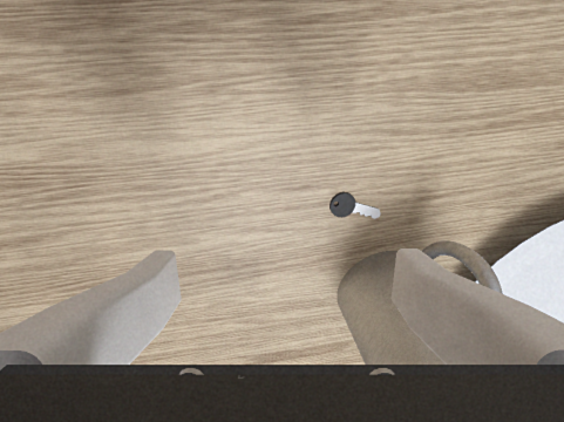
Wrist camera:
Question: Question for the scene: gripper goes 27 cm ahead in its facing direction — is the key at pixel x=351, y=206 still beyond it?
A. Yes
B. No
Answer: B

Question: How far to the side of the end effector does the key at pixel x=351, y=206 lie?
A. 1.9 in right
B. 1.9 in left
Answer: A

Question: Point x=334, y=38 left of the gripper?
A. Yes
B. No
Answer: B

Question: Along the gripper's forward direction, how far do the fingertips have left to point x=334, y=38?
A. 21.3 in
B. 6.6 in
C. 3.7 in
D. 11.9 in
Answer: C

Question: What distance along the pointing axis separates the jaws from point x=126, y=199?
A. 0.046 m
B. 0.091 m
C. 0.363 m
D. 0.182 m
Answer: B

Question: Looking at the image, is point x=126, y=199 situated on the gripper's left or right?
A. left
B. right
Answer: A

